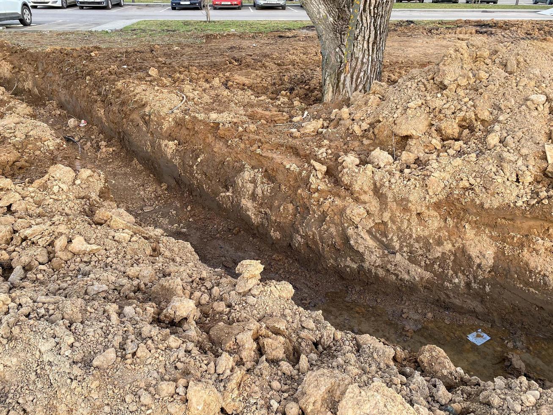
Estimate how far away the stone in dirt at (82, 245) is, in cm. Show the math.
Edges: (73, 240), (96, 252)
True size ~ 24.8 cm
Size in the image = sqrt((96 - 73)**2 + (252 - 240)**2) = 26 px
Focal length ~ 390 px
Depth = focal length * true size / size in the image = 390 * 24.8 / 26 = 372.0 cm
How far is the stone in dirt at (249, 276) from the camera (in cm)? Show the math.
Edges: (246, 259), (246, 292)
True size ~ 28.2 cm
Size in the image = 292 - 259 = 33 px
Depth = focal length * true size / size in the image = 390 * 28.2 / 33 = 333.3 cm
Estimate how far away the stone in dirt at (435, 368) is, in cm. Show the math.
Edges: (423, 346), (452, 387)
True size ~ 36.7 cm
Size in the image = sqrt((452 - 423)**2 + (387 - 346)**2) = 50 px
Depth = focal length * true size / size in the image = 390 * 36.7 / 50 = 286.3 cm
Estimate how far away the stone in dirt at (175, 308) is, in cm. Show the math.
Edges: (160, 313), (196, 313)
True size ~ 27.0 cm
Size in the image = 196 - 160 = 36 px
Depth = focal length * true size / size in the image = 390 * 27.0 / 36 = 292.5 cm
